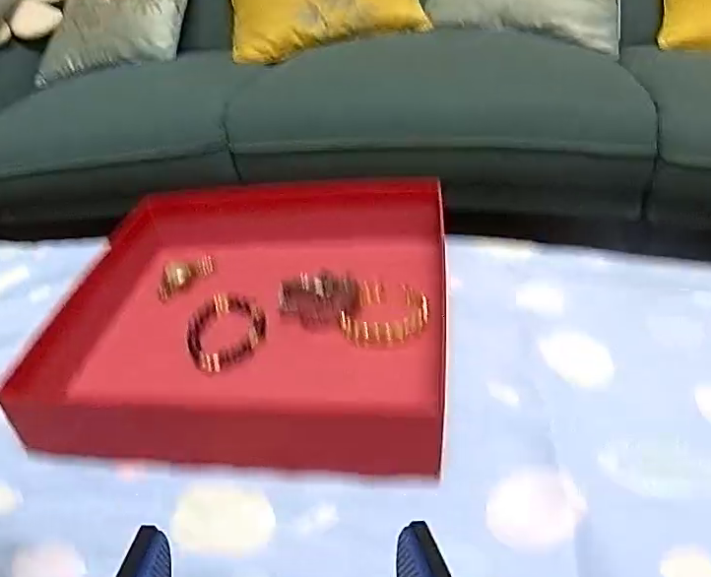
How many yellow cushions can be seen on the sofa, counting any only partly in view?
Two yellow cushions
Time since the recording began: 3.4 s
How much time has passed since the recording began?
3.4 s have passed since the recording began.
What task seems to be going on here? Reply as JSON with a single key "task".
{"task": "handling or sorting jewelry in an open box"}
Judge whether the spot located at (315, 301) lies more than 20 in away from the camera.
no
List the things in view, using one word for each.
box, bracelets, sofa, cushions, cloth, gripper
